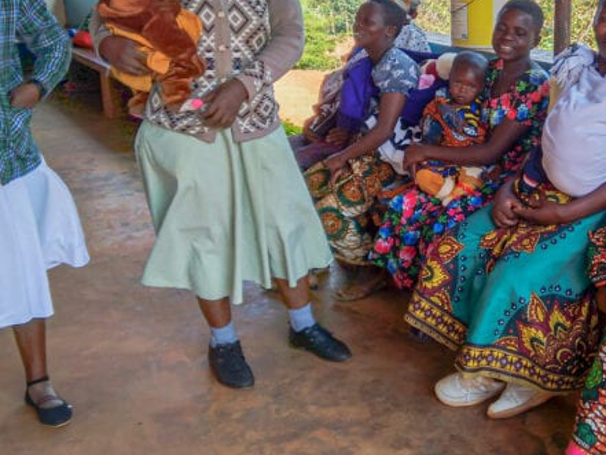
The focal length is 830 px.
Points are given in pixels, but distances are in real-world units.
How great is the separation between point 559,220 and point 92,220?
2762 mm

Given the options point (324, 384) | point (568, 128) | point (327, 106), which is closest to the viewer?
point (568, 128)

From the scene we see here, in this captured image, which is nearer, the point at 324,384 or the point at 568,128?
the point at 568,128

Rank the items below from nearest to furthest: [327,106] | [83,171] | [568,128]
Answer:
1. [568,128]
2. [327,106]
3. [83,171]

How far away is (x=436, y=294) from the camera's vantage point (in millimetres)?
2652

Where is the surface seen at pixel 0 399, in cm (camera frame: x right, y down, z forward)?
(-92, 52, 279)

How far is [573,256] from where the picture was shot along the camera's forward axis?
235 cm

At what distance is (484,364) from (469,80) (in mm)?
1015

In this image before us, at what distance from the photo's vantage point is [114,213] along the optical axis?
455 cm

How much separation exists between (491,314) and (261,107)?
36.0 inches

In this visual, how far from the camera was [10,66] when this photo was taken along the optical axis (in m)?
2.34

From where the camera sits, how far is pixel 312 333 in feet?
9.52

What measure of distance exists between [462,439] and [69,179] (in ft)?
11.6

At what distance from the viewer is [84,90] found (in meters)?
8.02

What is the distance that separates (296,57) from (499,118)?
736 mm

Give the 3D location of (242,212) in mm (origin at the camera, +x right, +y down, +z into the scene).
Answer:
(-183, -50, 2637)

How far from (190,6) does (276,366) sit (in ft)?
3.99

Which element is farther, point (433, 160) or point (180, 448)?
point (433, 160)

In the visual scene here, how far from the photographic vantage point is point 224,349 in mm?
2781

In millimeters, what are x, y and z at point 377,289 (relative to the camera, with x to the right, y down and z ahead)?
(303, 247, 3392)

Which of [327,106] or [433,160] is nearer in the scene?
[433,160]

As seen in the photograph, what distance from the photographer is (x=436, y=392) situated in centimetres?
258

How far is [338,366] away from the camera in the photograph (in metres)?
2.83
